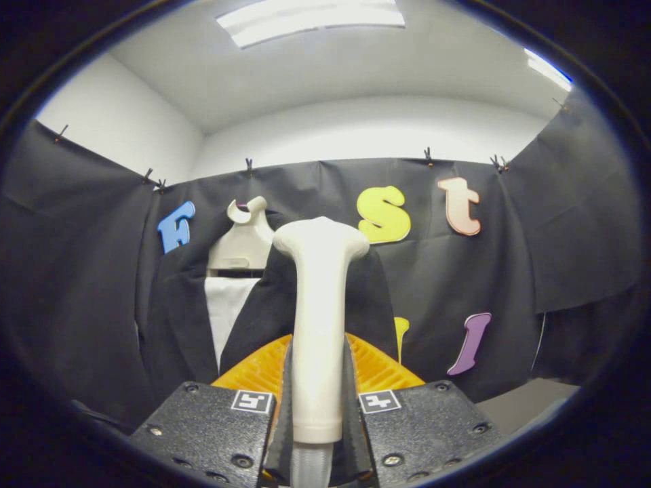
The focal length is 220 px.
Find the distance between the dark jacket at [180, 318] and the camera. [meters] 0.236 meters.
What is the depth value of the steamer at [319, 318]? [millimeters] 117 millimeters.
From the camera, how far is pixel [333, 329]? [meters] 0.114 meters.
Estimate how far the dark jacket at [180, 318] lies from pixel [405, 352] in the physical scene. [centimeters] 67.3 centimeters.
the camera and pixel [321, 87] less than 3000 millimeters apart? Yes.
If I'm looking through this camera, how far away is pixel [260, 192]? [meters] 0.931 meters.
